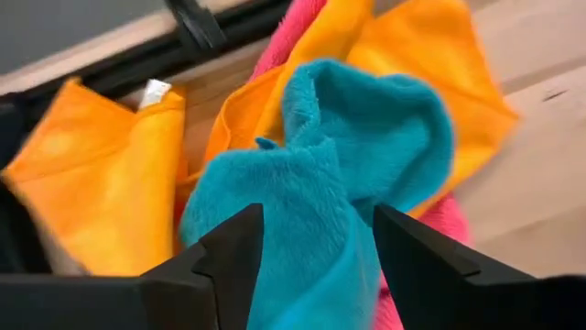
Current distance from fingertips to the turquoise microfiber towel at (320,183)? Distance is 0.034 metres.
